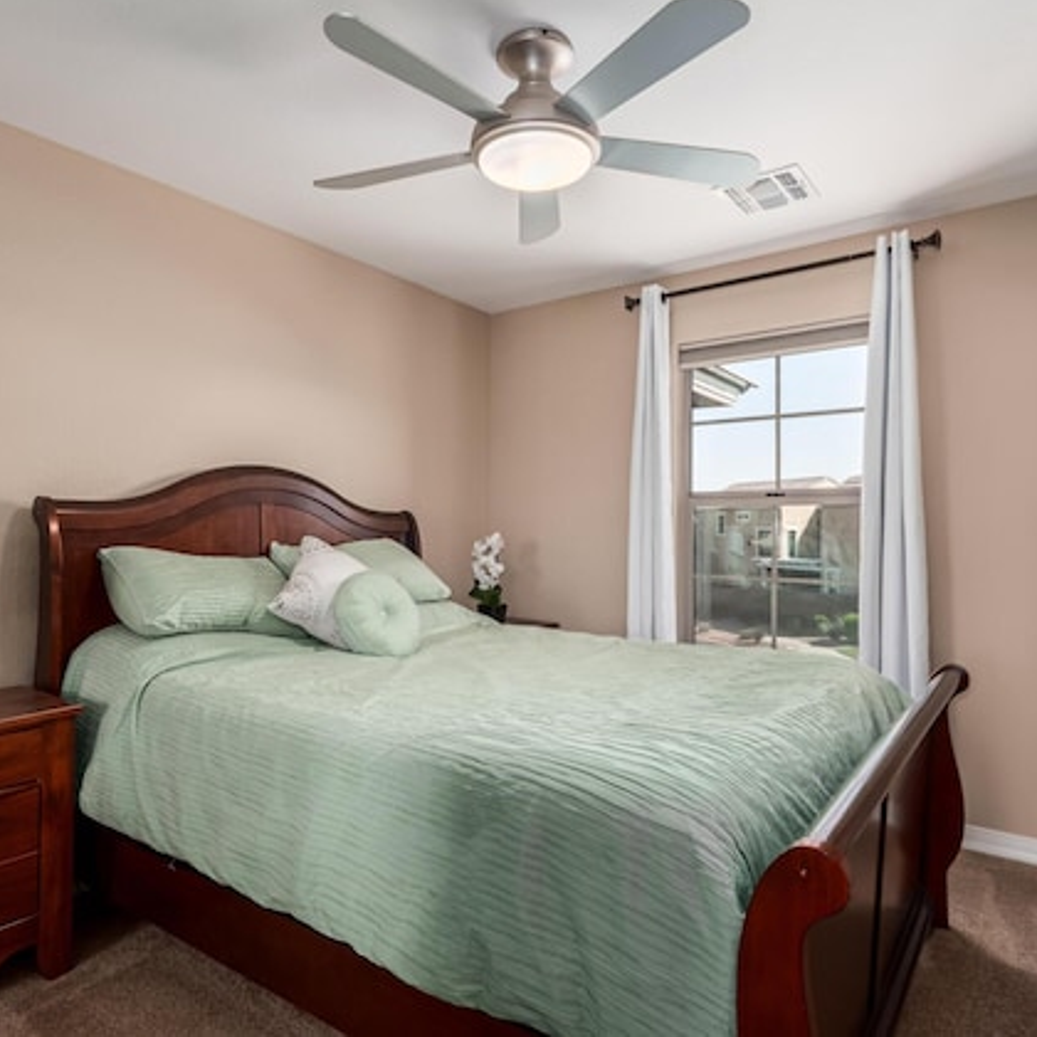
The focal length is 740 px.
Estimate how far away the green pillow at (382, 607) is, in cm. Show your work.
Opposite edges: (332, 613), (420, 613)
Actual size ≈ 30.5 cm
Size in pixels = 420 - 332 = 88 px
Depth = focal length × actual size / size in pixels = 740 × 30.5 / 88 = 256.5 cm
